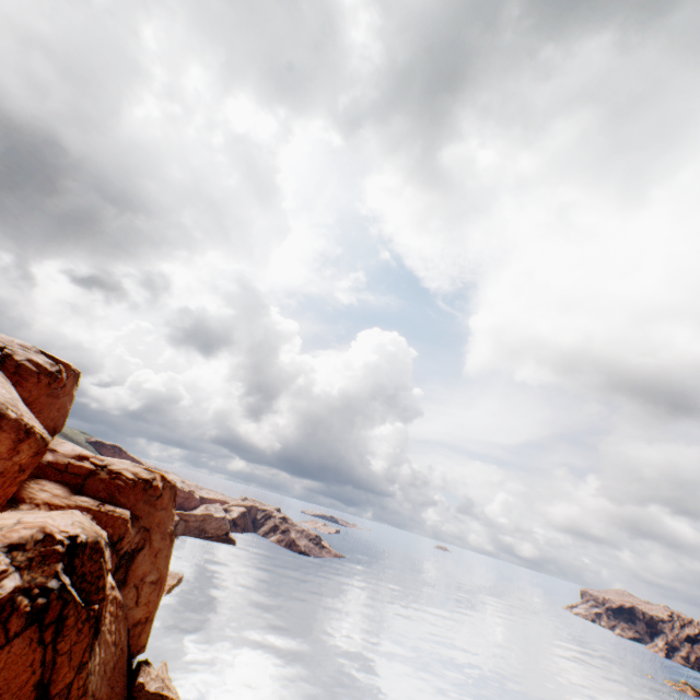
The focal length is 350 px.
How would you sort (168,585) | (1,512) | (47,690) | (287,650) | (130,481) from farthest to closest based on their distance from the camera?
(168,585) → (287,650) → (130,481) → (1,512) → (47,690)

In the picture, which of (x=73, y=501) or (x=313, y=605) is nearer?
(x=73, y=501)

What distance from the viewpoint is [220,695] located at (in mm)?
38656

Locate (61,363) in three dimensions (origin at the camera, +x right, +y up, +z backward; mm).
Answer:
(-29361, -1393, -35656)

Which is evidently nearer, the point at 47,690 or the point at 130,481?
the point at 47,690

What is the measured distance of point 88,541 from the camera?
2667 centimetres

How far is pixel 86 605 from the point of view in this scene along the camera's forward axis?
82.6ft

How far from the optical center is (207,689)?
38.9 m

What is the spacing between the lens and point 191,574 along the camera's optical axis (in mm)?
73688

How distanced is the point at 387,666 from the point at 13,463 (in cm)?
6165

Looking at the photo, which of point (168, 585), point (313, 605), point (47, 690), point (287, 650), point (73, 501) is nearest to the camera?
point (47, 690)

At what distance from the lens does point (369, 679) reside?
51.1 m

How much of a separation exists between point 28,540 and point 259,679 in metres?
36.2

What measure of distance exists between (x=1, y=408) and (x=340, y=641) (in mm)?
63790

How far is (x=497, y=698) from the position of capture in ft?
186

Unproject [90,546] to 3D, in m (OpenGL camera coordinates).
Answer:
(-19.91, -15.05, -26.83)

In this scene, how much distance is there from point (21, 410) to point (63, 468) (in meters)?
15.5

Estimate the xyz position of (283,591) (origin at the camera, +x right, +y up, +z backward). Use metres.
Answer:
(-15.10, -55.04, -79.88)

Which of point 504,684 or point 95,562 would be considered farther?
point 504,684

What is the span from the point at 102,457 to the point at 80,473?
5.01 meters

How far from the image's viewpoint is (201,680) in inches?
1582

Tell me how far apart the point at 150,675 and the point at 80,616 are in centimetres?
1861

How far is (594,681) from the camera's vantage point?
78.0 meters
